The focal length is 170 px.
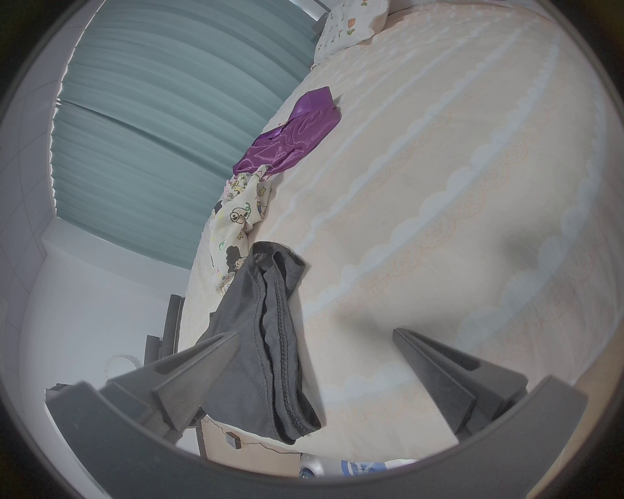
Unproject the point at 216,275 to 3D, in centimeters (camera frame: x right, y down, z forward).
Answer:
(-17.4, 4.6, 28.4)

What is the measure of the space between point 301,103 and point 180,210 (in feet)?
6.42

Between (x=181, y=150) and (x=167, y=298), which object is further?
(x=167, y=298)

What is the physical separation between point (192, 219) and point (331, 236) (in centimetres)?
210.6

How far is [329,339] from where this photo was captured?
126 millimetres

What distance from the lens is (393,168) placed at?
0.444 feet

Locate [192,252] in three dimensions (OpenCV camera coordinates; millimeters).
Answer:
(-1671, 37, 2059)

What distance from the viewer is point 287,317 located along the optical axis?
0.509 ft

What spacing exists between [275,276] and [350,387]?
0.13 metres

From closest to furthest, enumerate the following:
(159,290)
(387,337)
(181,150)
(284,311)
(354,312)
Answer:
(387,337) < (354,312) < (284,311) < (181,150) < (159,290)

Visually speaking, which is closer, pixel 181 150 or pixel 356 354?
pixel 356 354

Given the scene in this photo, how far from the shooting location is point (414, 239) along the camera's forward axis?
104mm

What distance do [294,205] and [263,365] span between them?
0.673 feet

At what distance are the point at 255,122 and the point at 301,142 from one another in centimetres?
138.0

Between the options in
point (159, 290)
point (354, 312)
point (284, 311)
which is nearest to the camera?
point (354, 312)

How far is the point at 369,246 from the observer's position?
130mm

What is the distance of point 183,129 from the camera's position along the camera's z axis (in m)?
1.03

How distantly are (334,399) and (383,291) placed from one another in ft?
0.30

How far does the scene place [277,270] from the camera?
18.7cm

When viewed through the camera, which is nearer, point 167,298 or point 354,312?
point 354,312

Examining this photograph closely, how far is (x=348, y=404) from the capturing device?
93mm

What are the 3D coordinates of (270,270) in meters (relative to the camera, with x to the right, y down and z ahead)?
(-0.051, 0.025, 0.204)

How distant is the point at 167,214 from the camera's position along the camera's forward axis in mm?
1554
